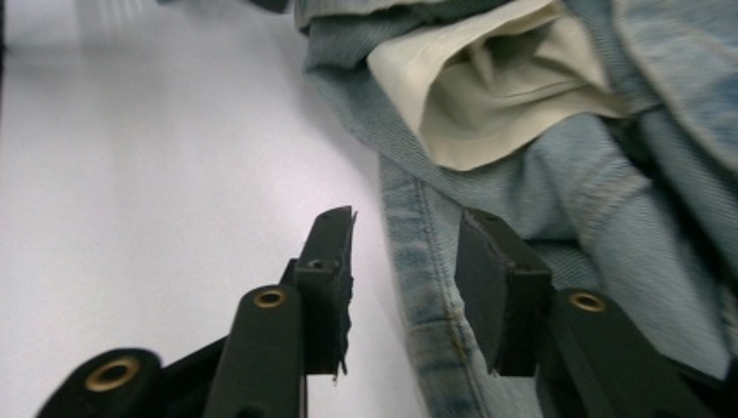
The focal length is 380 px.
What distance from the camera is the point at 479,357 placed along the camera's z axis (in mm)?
121

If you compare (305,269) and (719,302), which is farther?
(719,302)

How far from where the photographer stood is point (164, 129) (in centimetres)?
19.9

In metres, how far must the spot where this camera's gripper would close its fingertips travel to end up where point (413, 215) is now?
0.04

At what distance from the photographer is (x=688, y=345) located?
9.1 centimetres

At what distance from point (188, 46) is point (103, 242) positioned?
0.439 ft

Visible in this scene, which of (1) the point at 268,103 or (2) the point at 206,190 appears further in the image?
(1) the point at 268,103

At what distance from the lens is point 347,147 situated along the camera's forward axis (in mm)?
176

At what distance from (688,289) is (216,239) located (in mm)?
169

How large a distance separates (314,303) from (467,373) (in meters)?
0.07

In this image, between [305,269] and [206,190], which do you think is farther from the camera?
[206,190]

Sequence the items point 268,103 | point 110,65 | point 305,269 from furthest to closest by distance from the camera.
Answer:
1. point 110,65
2. point 268,103
3. point 305,269

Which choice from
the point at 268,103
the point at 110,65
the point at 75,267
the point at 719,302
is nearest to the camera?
the point at 719,302

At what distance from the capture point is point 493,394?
0.340 feet

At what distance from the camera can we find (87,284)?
159 mm

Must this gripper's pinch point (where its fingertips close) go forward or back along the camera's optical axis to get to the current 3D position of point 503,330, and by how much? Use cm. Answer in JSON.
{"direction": "back", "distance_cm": 3.8}

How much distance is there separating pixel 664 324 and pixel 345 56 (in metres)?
0.14

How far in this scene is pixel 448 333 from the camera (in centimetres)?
12.7

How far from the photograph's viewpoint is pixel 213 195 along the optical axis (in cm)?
17.3

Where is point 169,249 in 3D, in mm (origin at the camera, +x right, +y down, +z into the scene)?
(-85, 18, 162)

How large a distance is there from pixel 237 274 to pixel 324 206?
0.146ft

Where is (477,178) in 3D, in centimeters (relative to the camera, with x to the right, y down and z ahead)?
(4.1, -1.1, 14.0)

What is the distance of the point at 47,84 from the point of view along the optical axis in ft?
0.77

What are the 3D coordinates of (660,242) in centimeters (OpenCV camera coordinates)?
(9.2, 1.1, 11.8)

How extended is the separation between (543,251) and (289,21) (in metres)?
0.20

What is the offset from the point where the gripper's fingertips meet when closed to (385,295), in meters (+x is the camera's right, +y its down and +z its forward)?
(-0.003, 0.025, 0.026)

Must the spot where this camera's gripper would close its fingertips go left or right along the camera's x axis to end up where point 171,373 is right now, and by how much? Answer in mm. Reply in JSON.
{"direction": "left", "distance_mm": 41}
